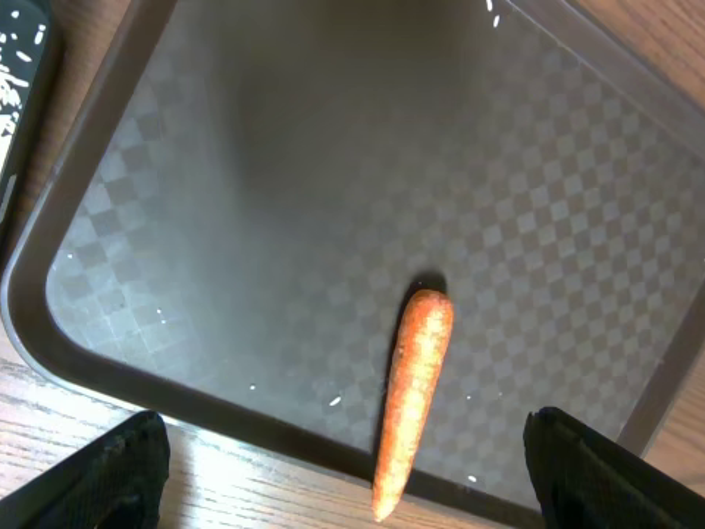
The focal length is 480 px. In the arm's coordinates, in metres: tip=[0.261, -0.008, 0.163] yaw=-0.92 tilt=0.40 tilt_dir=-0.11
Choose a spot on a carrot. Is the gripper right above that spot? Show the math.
Carrot: pixel (425, 329)
Where the gripper would land: (258, 275)
Error right in the picture: about 0.088 m
Error up in the picture: about -0.030 m
Picture right, in the arm's axes = (cos(yaw), sin(yaw)) = (cos(-0.92), sin(-0.92)) = (0.606, -0.796)
Picture up, in the arm's axes = (-sin(yaw), cos(yaw)) = (0.796, 0.606)
Move = error right * picture right + error up * picture up = 0.088 * (0.606, -0.796) + (-0.030) * (0.796, 0.606) = (0.029, -0.088) m
New position = tip + move = (0.261, -0.008) + (0.029, -0.088) = (0.290, -0.096) m
Length of the move = sqrt(0.029^2 + (-0.088)^2) = 0.093 m
Lined up (within 0.02 m)? 0.093 >= 0.02, so no
